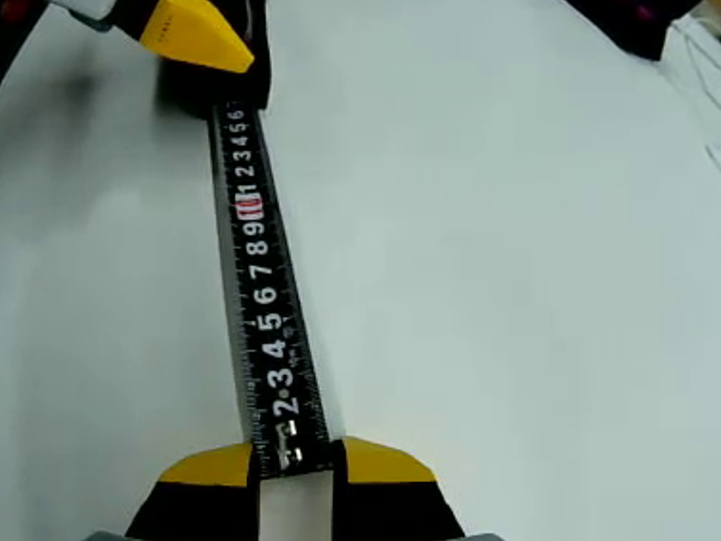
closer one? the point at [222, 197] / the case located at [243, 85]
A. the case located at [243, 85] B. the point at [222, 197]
B.
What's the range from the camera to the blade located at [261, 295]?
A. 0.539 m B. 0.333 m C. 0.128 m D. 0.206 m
C.
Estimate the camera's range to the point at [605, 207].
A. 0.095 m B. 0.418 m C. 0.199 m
C.
